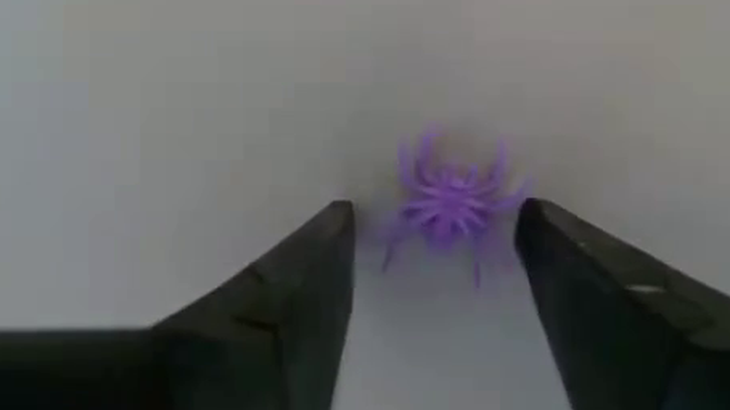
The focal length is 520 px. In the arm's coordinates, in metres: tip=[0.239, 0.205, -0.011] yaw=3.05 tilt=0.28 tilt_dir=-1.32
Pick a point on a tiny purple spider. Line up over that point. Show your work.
Tiny purple spider: at (455, 203)
Where the gripper would land: (446, 229)
Error right in the picture ~ 0.001 m
Error up in the picture ~ 0.006 m
Picture right, in the arm's axes = (cos(yaw), sin(yaw)) = (cos(3.05), sin(3.05)) = (-0.996, 0.091)
Picture up, in the arm's axes = (-sin(yaw), cos(yaw)) = (-0.091, -0.996)
Move = error right * picture right + error up * picture up = 0.001 * (-0.996, 0.091) + 0.006 * (-0.091, -0.996) = (-0.002, -0.006) m
Goal = tip + move = (0.239, 0.205) + (-0.002, -0.006) = (0.237, 0.199) m
Length of the move = sqrt((-0.002)**2 + (-0.006)**2) = 0.006 m
Lined up already (within 0.02 m)? 0.006 < 0.02, so yes
